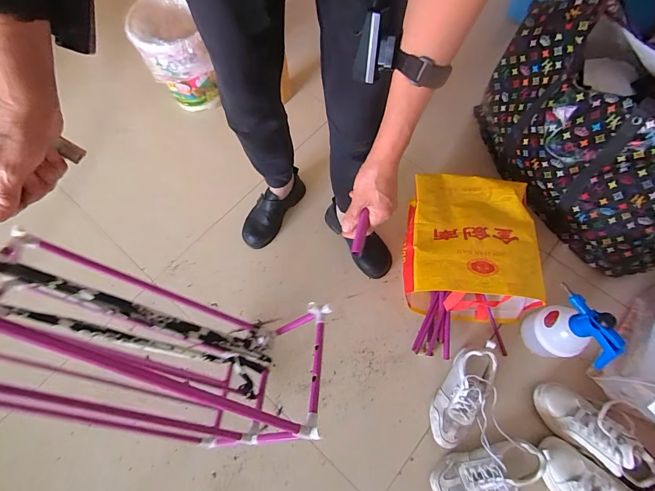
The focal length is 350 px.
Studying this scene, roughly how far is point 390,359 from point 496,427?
0.29m

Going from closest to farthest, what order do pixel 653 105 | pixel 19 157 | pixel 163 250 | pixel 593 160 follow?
pixel 19 157, pixel 653 105, pixel 593 160, pixel 163 250

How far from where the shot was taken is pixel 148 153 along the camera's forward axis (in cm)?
122.5

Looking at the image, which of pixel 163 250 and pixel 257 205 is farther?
pixel 163 250

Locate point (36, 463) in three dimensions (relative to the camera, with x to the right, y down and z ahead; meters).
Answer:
(-0.720, 0.539, 0.858)

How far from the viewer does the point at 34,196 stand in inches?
14.79

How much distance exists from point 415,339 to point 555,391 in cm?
35.4

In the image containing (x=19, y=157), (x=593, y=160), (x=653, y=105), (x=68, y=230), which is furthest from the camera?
(x=68, y=230)

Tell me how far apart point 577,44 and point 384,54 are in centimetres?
69.8

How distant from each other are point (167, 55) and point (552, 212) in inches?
47.90

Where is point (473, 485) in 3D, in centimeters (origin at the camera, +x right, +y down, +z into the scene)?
(32.6, 53.8, 77.6)

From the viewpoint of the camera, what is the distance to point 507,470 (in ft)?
2.54

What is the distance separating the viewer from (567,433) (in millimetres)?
824

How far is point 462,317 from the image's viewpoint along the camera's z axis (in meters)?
0.95

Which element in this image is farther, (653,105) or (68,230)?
(68,230)

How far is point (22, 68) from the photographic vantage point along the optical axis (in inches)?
13.01

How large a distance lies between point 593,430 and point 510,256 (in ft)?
1.42

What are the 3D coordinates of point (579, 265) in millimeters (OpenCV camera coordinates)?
(768, 61, 1059)

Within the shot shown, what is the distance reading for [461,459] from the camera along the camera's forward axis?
0.81m

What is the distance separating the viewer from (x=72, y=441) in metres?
0.87

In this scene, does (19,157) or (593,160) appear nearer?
(19,157)

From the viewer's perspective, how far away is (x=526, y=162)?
95.9cm

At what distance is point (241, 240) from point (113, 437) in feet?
1.96
